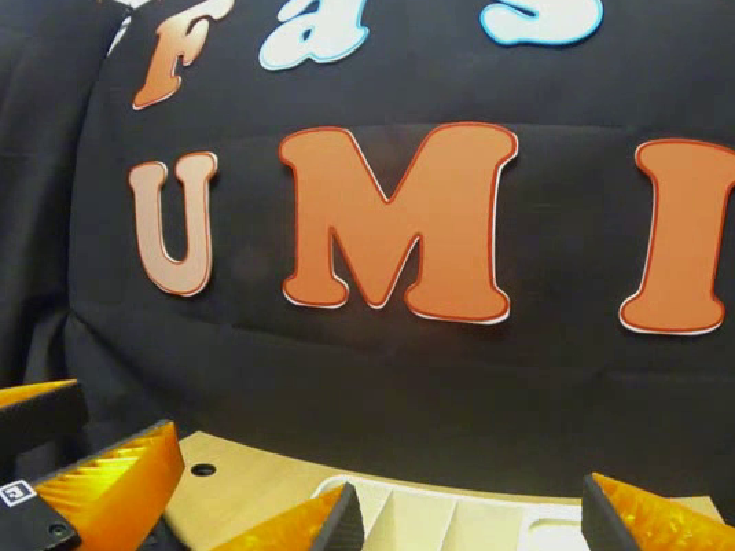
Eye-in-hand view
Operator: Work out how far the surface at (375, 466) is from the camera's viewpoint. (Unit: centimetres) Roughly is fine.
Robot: 71 cm.
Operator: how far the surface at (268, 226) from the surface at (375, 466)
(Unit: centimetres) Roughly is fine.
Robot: 50 cm.
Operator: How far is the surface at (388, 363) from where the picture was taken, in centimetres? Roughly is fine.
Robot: 66 cm.
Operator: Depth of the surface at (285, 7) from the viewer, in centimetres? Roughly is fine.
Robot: 67 cm.
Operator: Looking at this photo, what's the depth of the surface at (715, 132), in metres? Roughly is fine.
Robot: 0.41 m.
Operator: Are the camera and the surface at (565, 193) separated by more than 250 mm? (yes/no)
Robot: Yes.
